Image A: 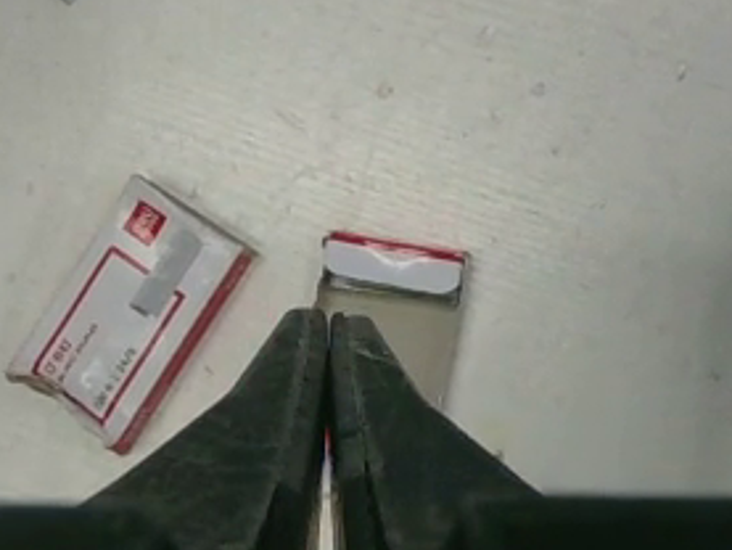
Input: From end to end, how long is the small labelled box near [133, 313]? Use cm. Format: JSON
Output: {"value_cm": 6.2}
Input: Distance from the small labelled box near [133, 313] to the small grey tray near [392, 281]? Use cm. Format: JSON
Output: {"value_cm": 7.1}
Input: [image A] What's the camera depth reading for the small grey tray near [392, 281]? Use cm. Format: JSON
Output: {"value_cm": 27.6}
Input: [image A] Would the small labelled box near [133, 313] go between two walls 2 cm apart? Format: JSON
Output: {"value": false}
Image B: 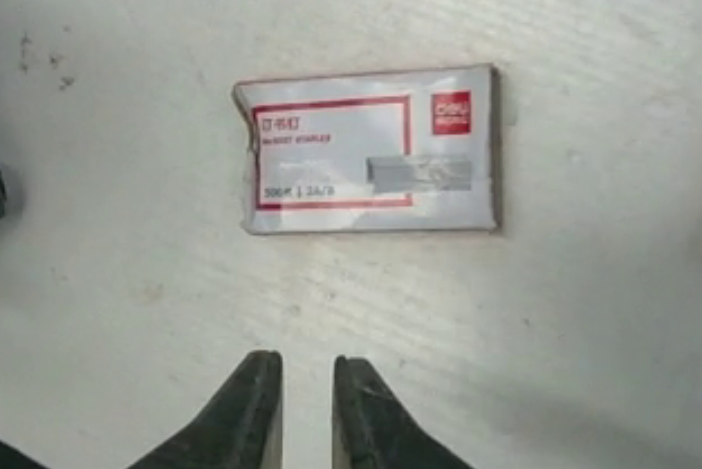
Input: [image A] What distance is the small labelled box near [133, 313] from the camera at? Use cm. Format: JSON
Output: {"value_cm": 28.4}
